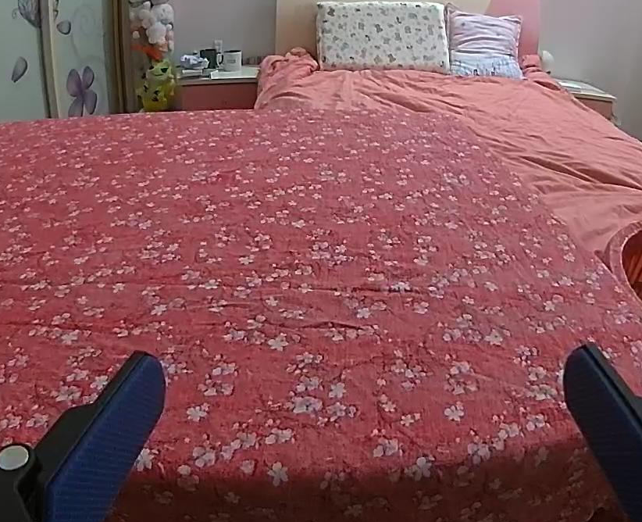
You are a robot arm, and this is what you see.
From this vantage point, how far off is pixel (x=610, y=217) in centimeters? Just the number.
95.0

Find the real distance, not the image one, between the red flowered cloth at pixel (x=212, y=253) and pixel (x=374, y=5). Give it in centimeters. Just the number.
228.5

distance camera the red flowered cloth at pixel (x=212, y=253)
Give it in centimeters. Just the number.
36.8

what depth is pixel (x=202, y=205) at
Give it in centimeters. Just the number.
43.5

